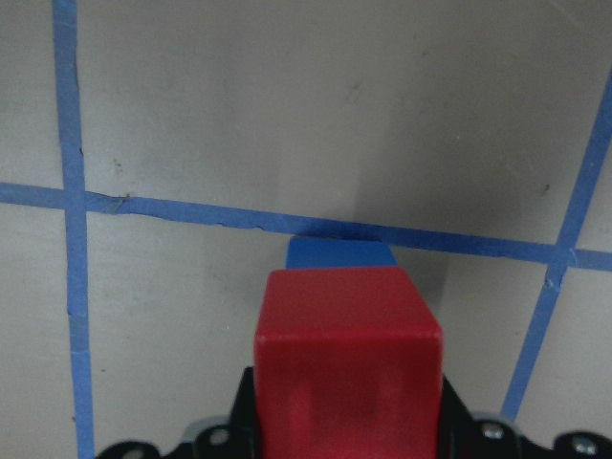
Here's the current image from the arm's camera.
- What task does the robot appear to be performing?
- The robot appears to be stacking a red block on a blue block.
- Looking from the camera, how much further away is point (x=303, y=169) than the red block at (x=349, y=359)?
- 0.083 m
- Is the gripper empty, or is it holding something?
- It is holding something
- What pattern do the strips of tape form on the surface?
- A grid of crossing lines
